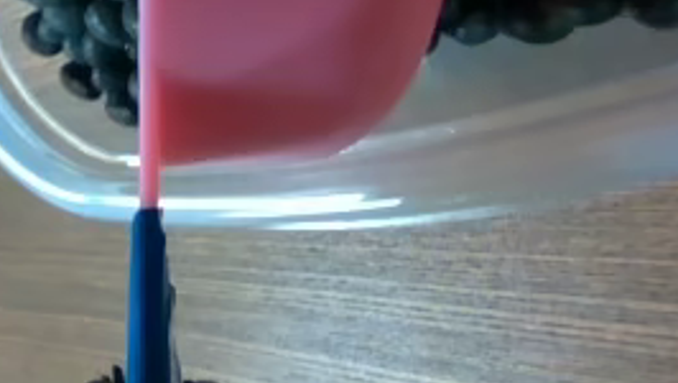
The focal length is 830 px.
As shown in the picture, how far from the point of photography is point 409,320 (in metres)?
0.21

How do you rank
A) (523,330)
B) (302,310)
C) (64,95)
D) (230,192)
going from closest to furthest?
1. (230,192)
2. (64,95)
3. (523,330)
4. (302,310)

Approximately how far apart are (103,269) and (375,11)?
194 millimetres

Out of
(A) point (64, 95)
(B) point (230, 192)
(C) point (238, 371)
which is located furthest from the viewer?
(C) point (238, 371)

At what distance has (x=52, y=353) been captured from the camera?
0.31 metres

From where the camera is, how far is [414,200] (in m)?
0.11

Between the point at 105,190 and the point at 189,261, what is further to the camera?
the point at 189,261

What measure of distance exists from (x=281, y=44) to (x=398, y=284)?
4.76 inches

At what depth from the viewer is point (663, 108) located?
9.1 cm

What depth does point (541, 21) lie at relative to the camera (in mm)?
121

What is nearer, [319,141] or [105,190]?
[319,141]

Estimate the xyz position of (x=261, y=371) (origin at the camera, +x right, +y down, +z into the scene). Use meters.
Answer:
(-0.024, 0.053, 0.249)

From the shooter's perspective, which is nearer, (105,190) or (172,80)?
(172,80)

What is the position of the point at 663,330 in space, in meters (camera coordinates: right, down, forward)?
(0.062, 0.027, 0.182)

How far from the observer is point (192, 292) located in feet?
0.83

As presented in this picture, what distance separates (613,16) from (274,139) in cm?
4.8

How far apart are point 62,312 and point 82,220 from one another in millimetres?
46

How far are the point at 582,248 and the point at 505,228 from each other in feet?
0.05

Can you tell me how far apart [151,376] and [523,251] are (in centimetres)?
12.4

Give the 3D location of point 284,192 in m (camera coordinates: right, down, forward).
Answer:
(-0.008, 0.000, 0.124)

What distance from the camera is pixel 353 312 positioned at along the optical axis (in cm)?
22.2

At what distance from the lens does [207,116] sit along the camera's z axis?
99 millimetres

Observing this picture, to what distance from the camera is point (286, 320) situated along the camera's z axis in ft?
0.77
